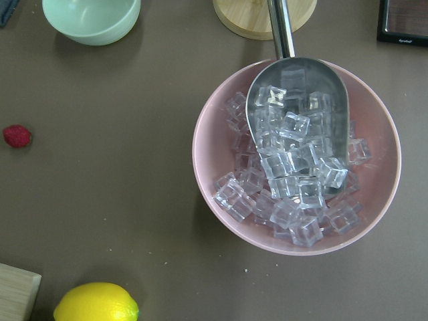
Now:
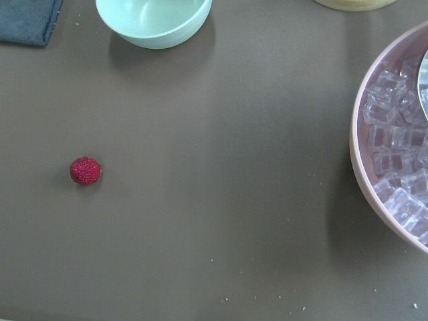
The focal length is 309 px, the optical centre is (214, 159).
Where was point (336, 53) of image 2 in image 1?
[232, 70]
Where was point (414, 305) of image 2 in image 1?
[245, 270]
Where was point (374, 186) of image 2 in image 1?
[223, 175]
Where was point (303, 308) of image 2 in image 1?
[165, 263]
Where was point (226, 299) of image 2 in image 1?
[110, 249]
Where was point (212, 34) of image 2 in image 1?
[140, 39]
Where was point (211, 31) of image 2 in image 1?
[139, 36]
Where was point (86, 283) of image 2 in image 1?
[5, 225]
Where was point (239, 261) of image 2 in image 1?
[125, 223]
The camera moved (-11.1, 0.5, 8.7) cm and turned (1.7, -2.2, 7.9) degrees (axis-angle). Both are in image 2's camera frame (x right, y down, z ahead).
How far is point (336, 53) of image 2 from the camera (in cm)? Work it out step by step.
Same point in image 1: (232, 70)
Lens distortion: small
Corrected for the turn = (232, 70) rotated by (-1.7, 2.2, -7.9) degrees = (232, 77)
Disparity in x = 232 − 336 = -104 px
Pixels from centre = 232 − 214 = 18 px
Depth = (focal length × move right − pixels from centre × move ahead) / disparity = (309 × (-11.1) − 18 × 8.7) / (-104) = (-3429.9 − 156.6) / (-104) = -3586.5 / (-104) = 34.5 cm
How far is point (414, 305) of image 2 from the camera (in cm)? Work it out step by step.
Same point in image 1: (245, 270)
Lens distortion: small
Corrected for the turn = (245, 270) rotated by (-1.7, 2.2, -7.9) degrees = (273, 275)
Disparity in x = 273 − 414 = -141 px
Pixels from centre = 273 − 214 = 59 px
Depth = (focal length × move right − pixels from centre × move ahead) / disparity = (309 × (-11.1) − 59 × 8.7) / (-141) = (-3429.9 − 513.3) / (-141) = -3943.2 / (-141) = 28.0 cm
